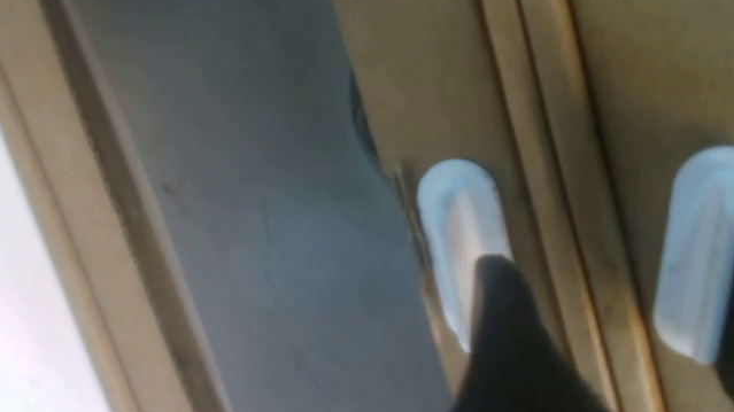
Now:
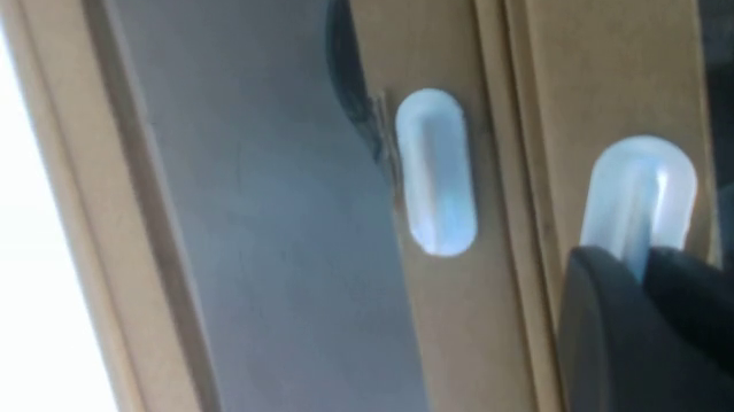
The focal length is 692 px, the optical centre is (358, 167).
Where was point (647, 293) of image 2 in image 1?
on the gripper
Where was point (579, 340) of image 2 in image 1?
on the gripper
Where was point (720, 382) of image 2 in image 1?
on the gripper
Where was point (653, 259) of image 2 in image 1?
on the gripper
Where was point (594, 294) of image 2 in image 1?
on the gripper
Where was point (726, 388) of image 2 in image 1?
on the gripper
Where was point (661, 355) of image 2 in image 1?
on the gripper
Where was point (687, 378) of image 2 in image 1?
on the gripper
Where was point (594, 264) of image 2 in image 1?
on the gripper
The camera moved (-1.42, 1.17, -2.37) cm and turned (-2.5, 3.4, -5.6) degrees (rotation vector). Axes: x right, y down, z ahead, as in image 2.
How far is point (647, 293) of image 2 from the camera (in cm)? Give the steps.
In image 1: it moves with the camera, so can't triangulate
Depth ≈ 10.0 cm
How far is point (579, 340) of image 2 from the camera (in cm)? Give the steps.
In image 1: it moves with the camera, so can't triangulate
Depth ≈ 11.2 cm
